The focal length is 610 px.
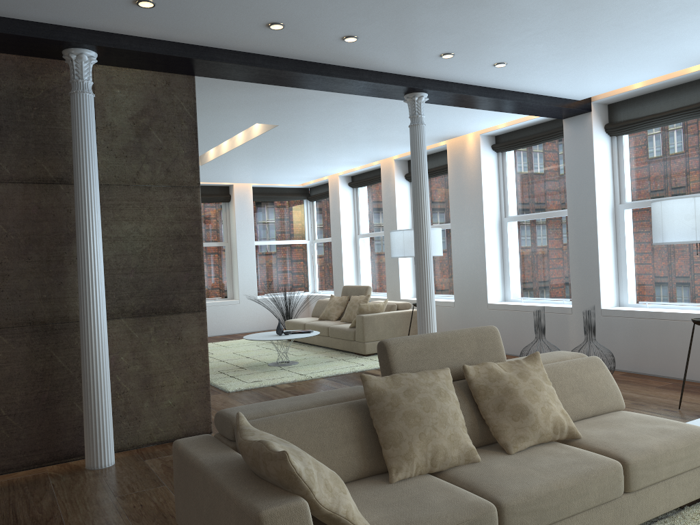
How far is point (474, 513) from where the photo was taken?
2.31 metres

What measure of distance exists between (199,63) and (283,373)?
13.1 feet

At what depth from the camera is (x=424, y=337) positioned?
3.14m

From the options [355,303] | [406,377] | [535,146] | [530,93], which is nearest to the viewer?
[406,377]

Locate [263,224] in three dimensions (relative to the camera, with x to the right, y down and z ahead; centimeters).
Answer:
(-184, -81, 1288)

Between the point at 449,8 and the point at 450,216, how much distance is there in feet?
18.4

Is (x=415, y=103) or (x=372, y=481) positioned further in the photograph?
(x=415, y=103)

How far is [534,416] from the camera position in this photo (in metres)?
2.97

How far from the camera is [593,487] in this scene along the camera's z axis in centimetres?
264

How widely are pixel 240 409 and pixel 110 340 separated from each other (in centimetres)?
220

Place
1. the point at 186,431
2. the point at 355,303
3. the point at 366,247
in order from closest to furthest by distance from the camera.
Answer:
the point at 186,431
the point at 355,303
the point at 366,247

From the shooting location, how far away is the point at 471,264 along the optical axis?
859 centimetres

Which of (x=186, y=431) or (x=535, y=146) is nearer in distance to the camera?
(x=186, y=431)

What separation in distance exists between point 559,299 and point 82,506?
596cm

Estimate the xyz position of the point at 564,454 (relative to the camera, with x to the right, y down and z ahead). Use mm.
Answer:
(1010, 904, 2857)

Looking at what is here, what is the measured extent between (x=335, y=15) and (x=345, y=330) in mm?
5401

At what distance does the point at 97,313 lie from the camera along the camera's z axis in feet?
13.8

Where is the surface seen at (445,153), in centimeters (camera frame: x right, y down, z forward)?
(148, -169, 940)

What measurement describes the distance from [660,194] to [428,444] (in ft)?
16.8

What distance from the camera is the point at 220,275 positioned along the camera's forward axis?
12336 mm

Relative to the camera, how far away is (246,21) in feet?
13.4

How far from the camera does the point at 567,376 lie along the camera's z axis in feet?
11.5

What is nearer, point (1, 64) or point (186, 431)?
point (1, 64)
